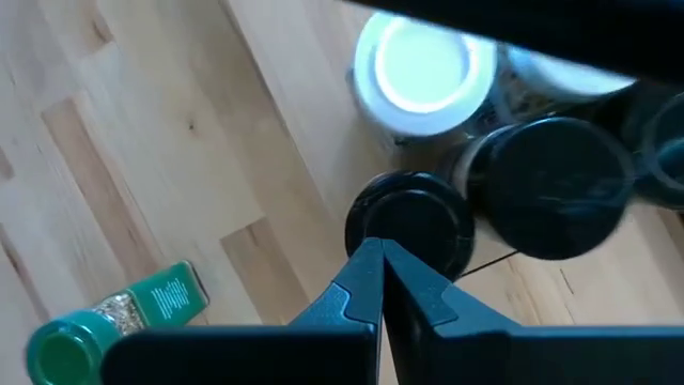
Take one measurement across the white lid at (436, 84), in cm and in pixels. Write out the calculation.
Physical span ≈ 4.3 cm
Opposite edges: (354, 63), (484, 97)
Span in pixels = √((484 − 354)² + (97 − 63)²) = 134 px
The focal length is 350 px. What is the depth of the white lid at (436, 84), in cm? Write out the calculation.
Distance from the camera = focal length × physical span / span in pixels = 350 × 4.3 / 134 = 11.2 cm
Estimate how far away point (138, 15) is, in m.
0.269
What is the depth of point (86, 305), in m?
0.289
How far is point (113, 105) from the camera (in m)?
0.276
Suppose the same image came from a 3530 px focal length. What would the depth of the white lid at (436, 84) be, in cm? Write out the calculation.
Distance from the camera = focal length × physical span / span in pixels = 3530 × 4.3 / 134 = 113.3 cm
